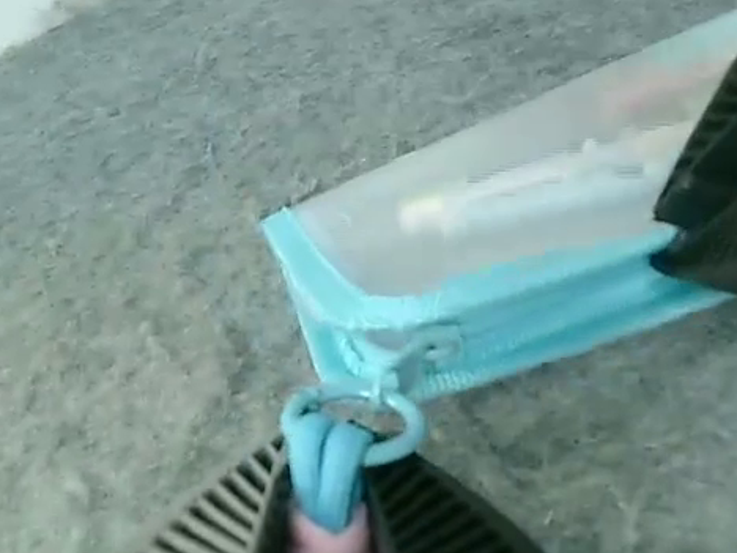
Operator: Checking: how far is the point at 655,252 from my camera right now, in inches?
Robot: Approx. 6.2 in.
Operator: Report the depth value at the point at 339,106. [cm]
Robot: Approx. 32.1 cm.
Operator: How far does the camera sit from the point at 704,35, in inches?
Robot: Approx. 11.1 in.
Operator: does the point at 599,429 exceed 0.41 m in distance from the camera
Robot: No.
